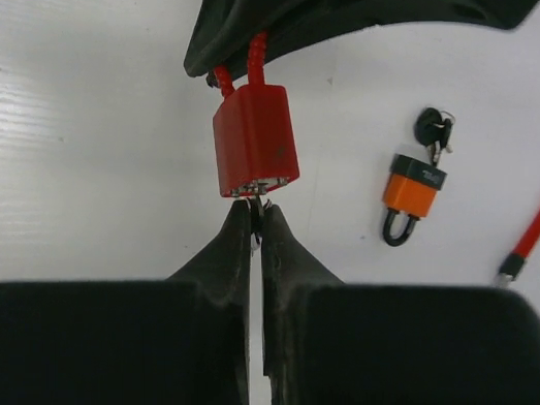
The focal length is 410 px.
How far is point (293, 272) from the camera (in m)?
0.083
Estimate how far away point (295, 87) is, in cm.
27.9
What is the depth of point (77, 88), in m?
0.219
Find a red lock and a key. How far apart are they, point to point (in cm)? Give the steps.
Red lock: pixel (256, 139), depth ~ 12.2 cm
Key: pixel (256, 207), depth ~ 13.7 cm
Difference in the image plane ~ 2.2 cm
Depth difference = 13.7 - 12.2 = 1.5 cm
Straight-line distance = sqrt(difference in the image plane**2 + depth difference**2) = sqrt(2.2**2 + 1.5**2) = 2.7 cm
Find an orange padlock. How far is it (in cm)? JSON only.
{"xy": [413, 197], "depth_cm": 31.9}
